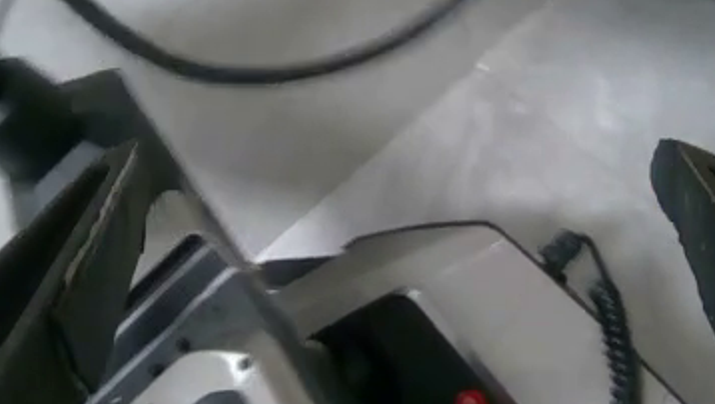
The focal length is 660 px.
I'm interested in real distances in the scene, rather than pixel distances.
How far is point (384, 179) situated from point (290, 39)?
26.7 cm

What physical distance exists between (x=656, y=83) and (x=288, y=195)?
54.9 cm

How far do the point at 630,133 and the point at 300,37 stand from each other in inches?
17.39

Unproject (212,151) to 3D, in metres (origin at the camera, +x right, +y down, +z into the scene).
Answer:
(-0.203, -0.072, 0.920)

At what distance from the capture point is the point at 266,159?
968 mm

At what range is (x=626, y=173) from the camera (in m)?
0.810

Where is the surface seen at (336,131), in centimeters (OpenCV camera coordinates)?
(-3.1, -10.8, 98.7)

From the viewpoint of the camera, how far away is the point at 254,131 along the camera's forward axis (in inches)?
36.48

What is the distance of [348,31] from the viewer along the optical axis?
2.881 feet

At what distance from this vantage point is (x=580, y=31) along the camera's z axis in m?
0.940

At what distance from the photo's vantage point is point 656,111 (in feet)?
2.718

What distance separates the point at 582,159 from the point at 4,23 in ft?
2.314

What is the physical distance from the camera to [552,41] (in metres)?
0.955

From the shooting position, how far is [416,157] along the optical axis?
0.987 metres

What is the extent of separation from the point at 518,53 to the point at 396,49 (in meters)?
0.193

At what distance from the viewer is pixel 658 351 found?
0.701 m

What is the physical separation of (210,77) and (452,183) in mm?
363

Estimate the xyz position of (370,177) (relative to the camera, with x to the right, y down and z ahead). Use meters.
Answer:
(0.020, -0.040, 1.022)
